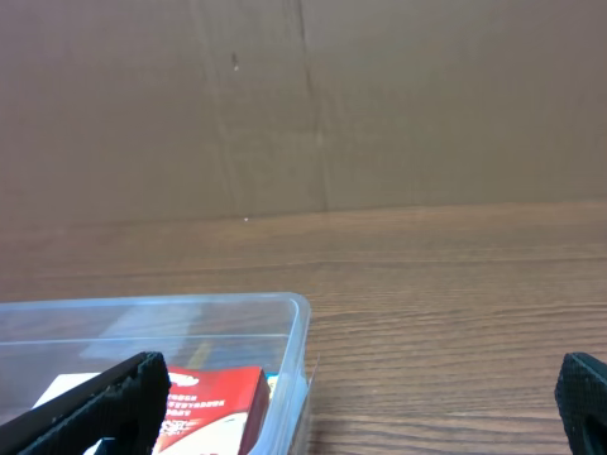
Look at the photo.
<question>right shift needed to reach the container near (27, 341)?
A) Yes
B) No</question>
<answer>B)</answer>
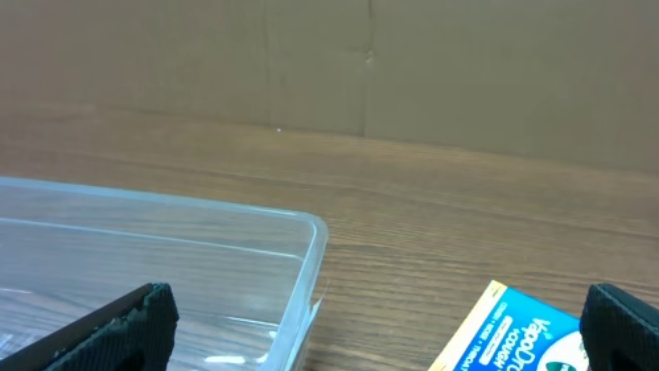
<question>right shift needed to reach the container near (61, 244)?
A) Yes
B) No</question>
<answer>B)</answer>
